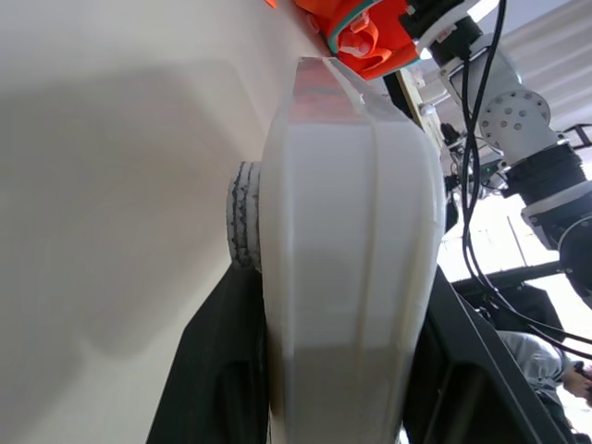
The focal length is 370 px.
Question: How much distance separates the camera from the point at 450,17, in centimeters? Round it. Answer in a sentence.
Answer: From where the picture was taken, the point at 450,17 is about 34 centimeters away.

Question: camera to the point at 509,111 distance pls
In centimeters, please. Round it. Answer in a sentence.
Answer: The camera sees the point at 509,111 at a depth of 34 centimeters.

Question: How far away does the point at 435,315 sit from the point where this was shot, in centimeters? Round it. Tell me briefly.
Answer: The point at 435,315 sits 6 centimeters from the camera.

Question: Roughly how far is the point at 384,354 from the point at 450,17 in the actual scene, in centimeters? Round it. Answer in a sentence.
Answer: The direct distance between the point at 384,354 and the point at 450,17 works out to 38 centimeters.

